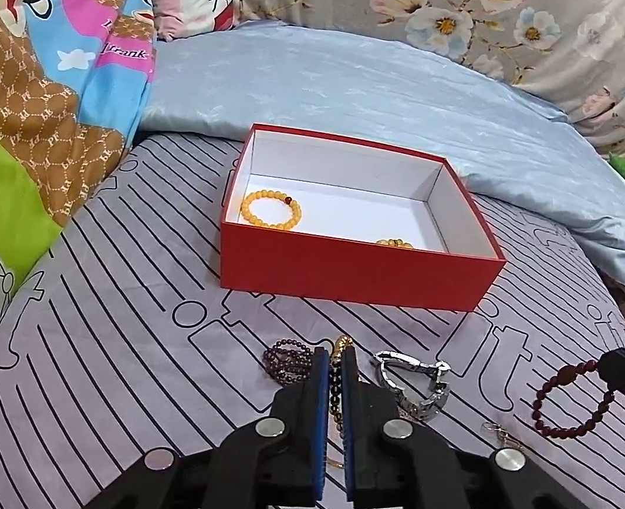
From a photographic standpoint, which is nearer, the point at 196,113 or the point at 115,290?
the point at 115,290

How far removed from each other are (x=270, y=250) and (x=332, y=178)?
0.625ft

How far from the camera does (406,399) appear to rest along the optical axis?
228 millimetres

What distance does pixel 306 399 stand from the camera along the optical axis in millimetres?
90

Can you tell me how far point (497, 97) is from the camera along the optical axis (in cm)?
94.2

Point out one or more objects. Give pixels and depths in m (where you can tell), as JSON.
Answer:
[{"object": "dark red bead bracelet", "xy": [572, 402]}, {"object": "silver watch", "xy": [414, 381], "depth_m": 0.248}, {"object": "yellow bead bracelet", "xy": [271, 211]}, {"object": "open red box", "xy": [358, 275], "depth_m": 0.271}]

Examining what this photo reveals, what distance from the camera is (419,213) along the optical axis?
41.6 cm

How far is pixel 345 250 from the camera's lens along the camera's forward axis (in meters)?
0.252

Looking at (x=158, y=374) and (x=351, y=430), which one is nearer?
(x=351, y=430)

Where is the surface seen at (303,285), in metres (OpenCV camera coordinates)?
(-0.007, 0.024, 0.278)

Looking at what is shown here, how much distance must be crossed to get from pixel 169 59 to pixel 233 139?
339 mm

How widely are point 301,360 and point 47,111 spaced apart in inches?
15.42

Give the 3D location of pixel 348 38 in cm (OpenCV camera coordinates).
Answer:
(10.4, -67.4, 98.1)

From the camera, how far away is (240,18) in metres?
0.993

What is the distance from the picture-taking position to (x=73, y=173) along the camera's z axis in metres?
0.369

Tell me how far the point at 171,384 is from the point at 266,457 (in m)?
0.168

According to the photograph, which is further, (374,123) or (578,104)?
(578,104)

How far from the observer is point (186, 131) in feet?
1.458
